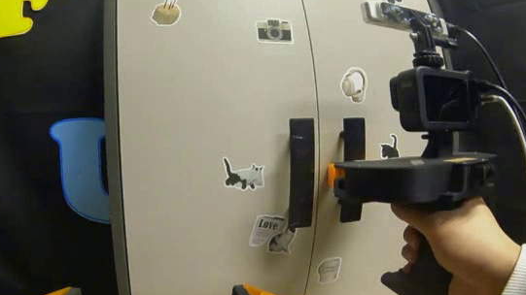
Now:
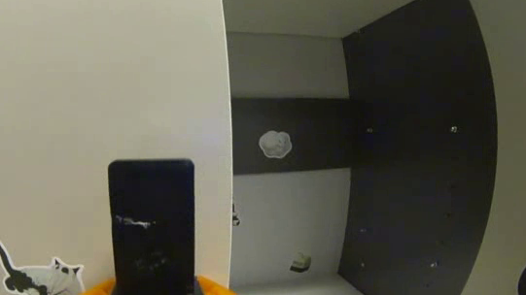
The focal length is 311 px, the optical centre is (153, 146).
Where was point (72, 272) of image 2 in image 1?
[260, 170]
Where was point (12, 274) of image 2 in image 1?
[230, 175]
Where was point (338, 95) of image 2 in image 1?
hidden
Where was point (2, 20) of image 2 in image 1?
[227, 62]
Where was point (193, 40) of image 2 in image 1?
[304, 79]
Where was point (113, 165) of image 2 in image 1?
[292, 120]
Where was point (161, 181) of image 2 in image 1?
[306, 125]
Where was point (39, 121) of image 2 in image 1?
[250, 107]
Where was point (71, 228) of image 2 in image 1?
[262, 150]
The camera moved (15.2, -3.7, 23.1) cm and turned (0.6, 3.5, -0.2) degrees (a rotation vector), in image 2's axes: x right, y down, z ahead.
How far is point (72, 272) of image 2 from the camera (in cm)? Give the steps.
Match in image 1: (260, 170)
Lens distortion: too large to triangulate
Depth ≈ 14.6 cm
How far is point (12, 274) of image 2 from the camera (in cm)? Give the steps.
Match in image 1: (230, 175)
Lens distortion: too large to triangulate
Depth ≈ 14.9 cm
